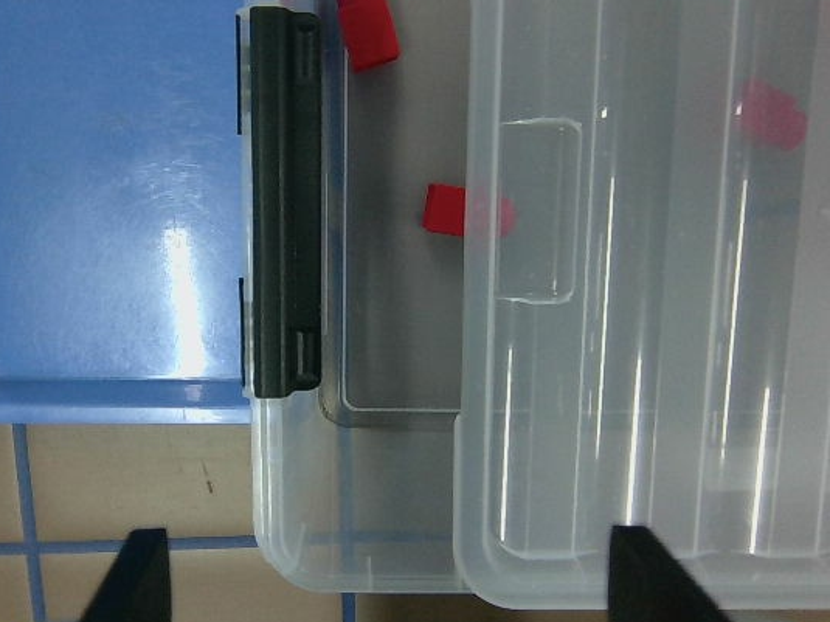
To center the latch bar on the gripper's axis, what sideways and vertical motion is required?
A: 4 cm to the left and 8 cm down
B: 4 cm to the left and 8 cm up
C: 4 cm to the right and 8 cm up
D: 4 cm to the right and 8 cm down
B: 4 cm to the left and 8 cm up
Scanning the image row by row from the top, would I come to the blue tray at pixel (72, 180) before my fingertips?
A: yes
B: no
A: yes
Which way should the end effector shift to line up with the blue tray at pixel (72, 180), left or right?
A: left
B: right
A: left
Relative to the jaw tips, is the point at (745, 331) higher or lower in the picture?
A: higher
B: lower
A: higher
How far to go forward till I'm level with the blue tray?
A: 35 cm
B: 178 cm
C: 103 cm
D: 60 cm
A: 35 cm
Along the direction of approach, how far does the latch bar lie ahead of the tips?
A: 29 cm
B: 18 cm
B: 18 cm
